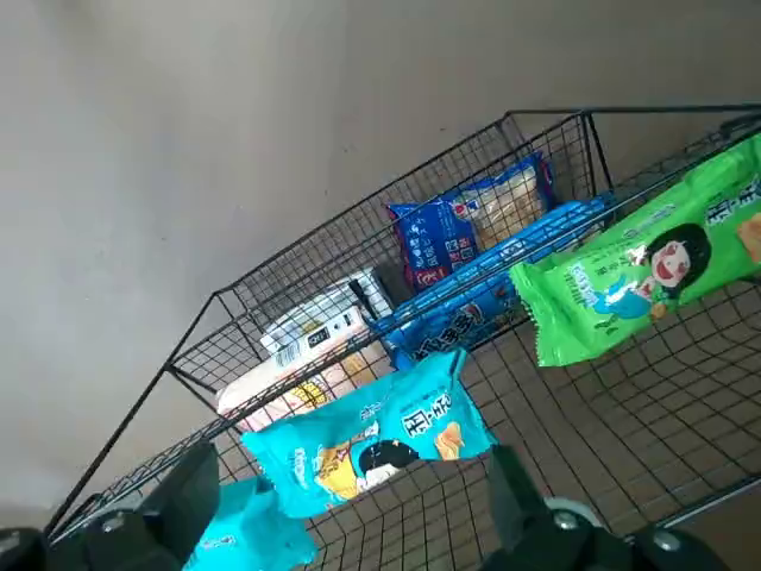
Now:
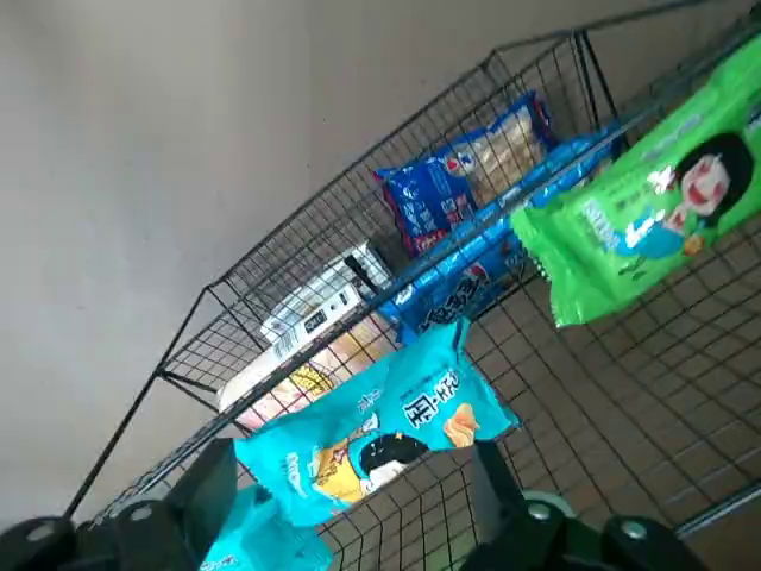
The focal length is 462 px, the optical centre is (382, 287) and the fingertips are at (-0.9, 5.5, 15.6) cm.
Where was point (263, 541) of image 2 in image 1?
[259, 528]
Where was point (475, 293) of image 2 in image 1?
[468, 329]
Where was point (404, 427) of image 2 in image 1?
[401, 436]
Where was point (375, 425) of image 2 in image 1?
[375, 431]
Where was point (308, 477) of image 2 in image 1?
[312, 470]
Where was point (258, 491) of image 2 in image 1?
[260, 482]
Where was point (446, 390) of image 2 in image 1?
[440, 408]
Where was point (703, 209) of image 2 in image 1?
[667, 283]
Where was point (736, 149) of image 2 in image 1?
[698, 238]
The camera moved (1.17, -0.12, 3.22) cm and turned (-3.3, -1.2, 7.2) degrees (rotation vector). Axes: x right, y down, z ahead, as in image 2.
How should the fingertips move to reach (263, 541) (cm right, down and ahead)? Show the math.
Same point in image 1: (259, 528)
Lens distortion: small
Without the rotation = (259, 528) rotated by (3.3, 1.2, -7.2) degrees = (301, 506)
Disparity in x = 301 - 263 = 38 px
Pixels from centre = 301 - 382 = -81 px
Depth = (focal length * move right - pixels from centre * move ahead) / disparity = (462 * 1.17 - (-81) * 3.22) / 38 = (540.54 - (-260.82)) / 38 = 801.36 / 38 = 21.1 cm
Right of the camera = (x - centre x) * depth / focal length = (263 - 382) * 21.1 / 462 = -5.4 cm
Down from the camera = (y - centre y) * depth / focal length = (541 - 287) * 21.1 / 462 = 11.6 cm
From the fingertips = (right, down, depth) - fingertips = (-5.4, 11.6, 21.1) - (-0.9, 5.5, 15.6) = (-4.5, 6.1, 5.5) cm
Between the fingers? no
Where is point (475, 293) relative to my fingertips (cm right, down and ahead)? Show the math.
Same point in image 1: (468, 329)
Lens distortion: small
Without the rotation = (468, 329) rotated by (3.3, 1.2, -7.2) degrees = (481, 291)
Disparity in x = 481 - 475 = 6 px, too small to triangulate
Depth by eye: about 37.2 cm
Right of the camera = (x - centre x) * depth / focal length = (475 - 382) * 37.2 / 462 = 7.5 cm
Down from the camera = (y - centre y) * depth / focal length = (293 - 287) * 37.2 / 462 = 0.5 cm
From the fingertips = (right, down, depth) - fingertips = (7.5, 0.5, 37.2) - (-0.9, 5.5, 15.6) = (8.4, -5.0, 21.6) cm
Between the fingers? no
